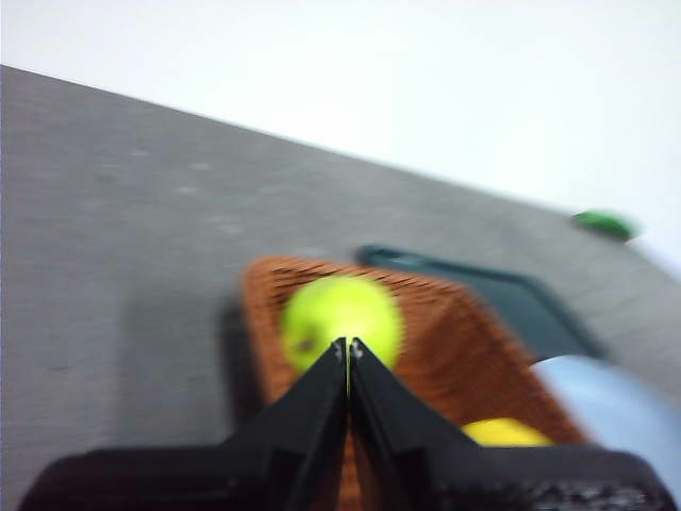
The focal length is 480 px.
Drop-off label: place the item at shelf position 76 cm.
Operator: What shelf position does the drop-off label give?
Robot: The label gives a shelf position of 76 cm.
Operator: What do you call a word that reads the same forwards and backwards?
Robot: A word that reads the same in both directions is called a palindrome.
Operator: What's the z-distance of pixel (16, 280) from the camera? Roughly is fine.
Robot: Approximately 303 millimeters.
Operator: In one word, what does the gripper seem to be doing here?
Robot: Picking
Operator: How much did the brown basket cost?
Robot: Can't tell from the photo.
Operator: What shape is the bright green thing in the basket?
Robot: Roughly round
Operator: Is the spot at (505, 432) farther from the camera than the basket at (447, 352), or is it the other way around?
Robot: The basket lies farther out.
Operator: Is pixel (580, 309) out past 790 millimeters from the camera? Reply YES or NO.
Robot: NO
